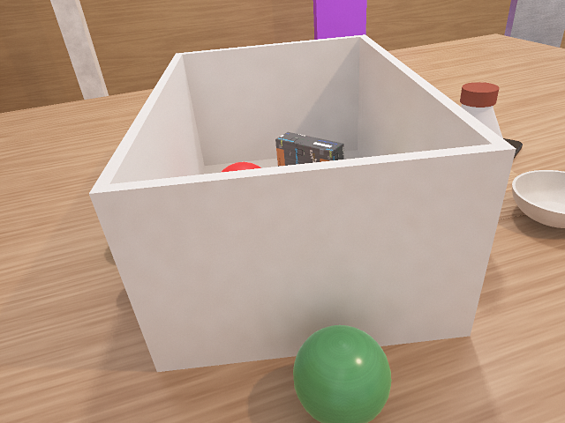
Estimate the camera's range to the ball located at (342, 375). Measure in m.
0.26
Estimate the camera's range to the spot at (525, 160). Measure in m.
0.59
Estimate the camera's range to the spot at (487, 287). Measure in m.
0.39
